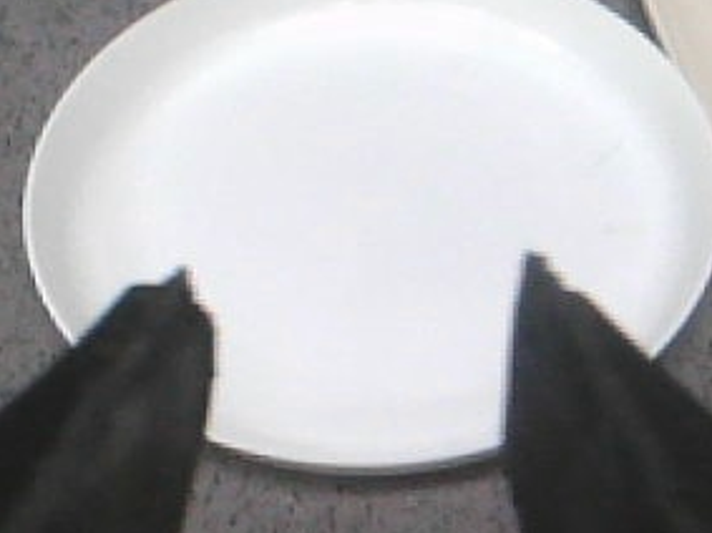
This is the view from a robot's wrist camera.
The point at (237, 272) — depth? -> 33 centimetres
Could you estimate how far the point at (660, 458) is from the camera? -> 9 centimetres
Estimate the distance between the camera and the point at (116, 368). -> 10 centimetres
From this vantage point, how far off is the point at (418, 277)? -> 33 centimetres
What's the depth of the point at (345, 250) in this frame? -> 34 centimetres
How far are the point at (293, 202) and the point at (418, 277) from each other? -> 4 centimetres
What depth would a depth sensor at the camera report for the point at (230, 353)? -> 32 centimetres
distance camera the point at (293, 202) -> 35 centimetres
